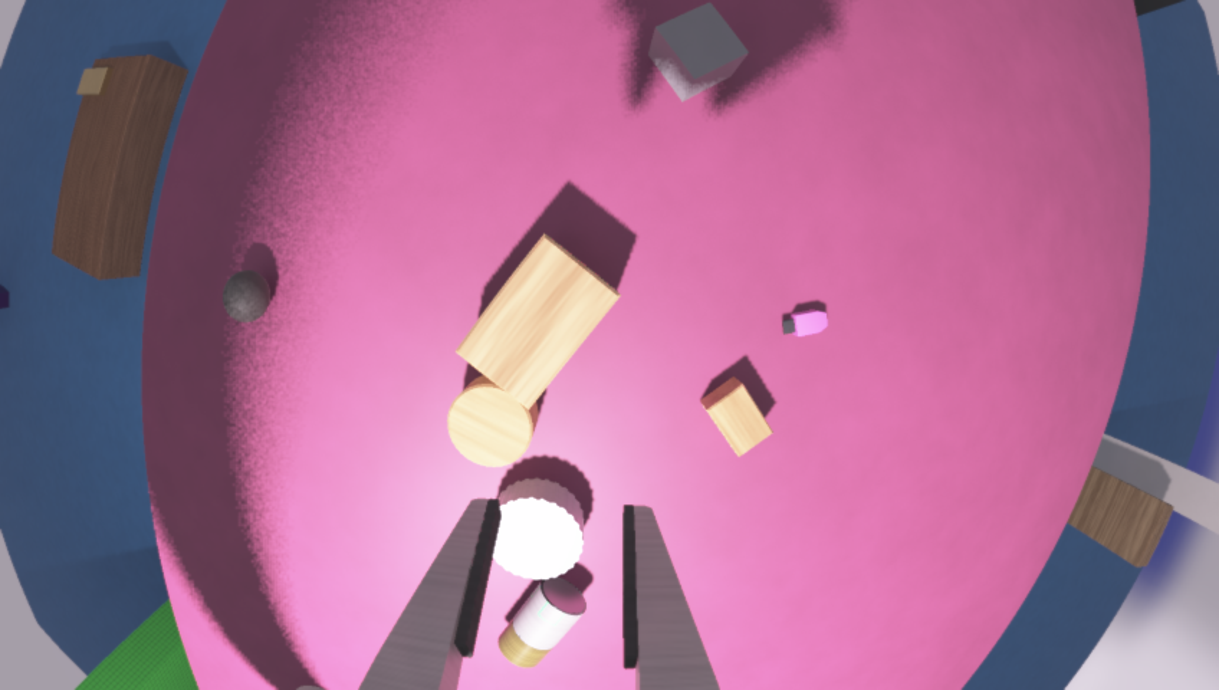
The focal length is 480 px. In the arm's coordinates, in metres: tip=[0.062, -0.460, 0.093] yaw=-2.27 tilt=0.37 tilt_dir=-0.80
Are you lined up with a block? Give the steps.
Block: at (536, 321)
Going straight down, the gripper lands at: (580, 363)
Offset right in the image ≈ -0.019 m
Offset up in the image ≈ 0.027 m
Image right, in the arm's axes = (cos(yaw), sin(yaw)) = (cos(-2.27), sin(-2.27)) = (-0.644, -0.765)
Image up, in the arm's axes = (-sin(yaw), cos(yaw)) = (0.765, -0.644)
Move = offset right × image right + offset up × image up = -0.019 × (-0.644, -0.765) + 0.027 × (0.765, -0.644) = (0.033, -0.003) m
New position = tip + move = (0.062, -0.460) + (0.033, -0.003) = (0.095, -0.463) m
Distance to move = √(0.033² + (-0.003)²) = 0.033 m
Lined up (within 0.02 m)? 0.033 ≥ 0.02, so no
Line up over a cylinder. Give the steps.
Cylinder: at (490, 424)
Going straight down, the gripper lands at: (580, 363)
Offset right in the image ≈ -0.044 m
Offset up in the image ≈ -0.027 m
Image right, in the arm's axes = (cos(yaw), sin(yaw)) = (cos(-2.27), sin(-2.27)) = (-0.644, -0.765)
Image up, in the arm's axes = (-sin(yaw), cos(yaw)) = (0.765, -0.644)
Move = offset right × image right + offset up × image up = -0.044 × (-0.644, -0.765) + (-0.027) × (0.765, -0.644) = (0.008, 0.051) m
New position = tip + move = (0.062, -0.460) + (0.008, 0.051) = (0.070, -0.409) m
Distance to move = √(0.008² + 0.051²) = 0.052 m
Lined up already (within 0.02 m)? 0.052 ≥ 0.02, so no
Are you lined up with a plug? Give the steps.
Plug: at (805, 322)
Going straight down, the gripper lands at: (580, 363)
Offset right in the image ≈ 0.124 m
Offset up in the image ≈ 0.026 m
Image right, in the arm's axes = (cos(yaw), sin(yaw)) = (cos(-2.27), sin(-2.27)) = (-0.644, -0.765)
Image up, in the arm's axes = (-sin(yaw), cos(yaw)) = (0.765, -0.644)
Move = offset right × image right + offset up × image up = 0.124 × (-0.644, -0.765) + 0.026 × (0.765, -0.644) = (-0.060, -0.112) m
New position = tip + move = (0.062, -0.460) + (-0.060, -0.112) = (0.002, -0.572) m
Distance to move = √((-0.060)² + (-0.112)²) = 0.127 m
Lined up (within 0.02 m)? 0.127 ≥ 0.02, so no
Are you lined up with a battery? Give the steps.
Battery: at (541, 621)
Going straight down, the gripper lands at: (580, 363)
Offset right in the image ≈ -0.023 m
Offset up in the image ≈ -0.153 m
Image right, in the arm's axes = (cos(yaw), sin(yaw)) = (cos(-2.27), sin(-2.27)) = (-0.644, -0.765)
Image up, in the arm's axes = (-sin(yaw), cos(yaw)) = (0.765, -0.644)
Move = offset right × image right + offset up × image up = -0.023 × (-0.644, -0.765) + (-0.153) × (0.765, -0.644) = (-0.102, 0.116) m
New position = tip + move = (0.062, -0.460) + (-0.102, 0.116) = (-0.040, -0.344) m
Distance to move = √((-0.102)² + 0.116²) = 0.154 m
Lined up (within 0.02 m)? 0.154 ≥ 0.02, so no
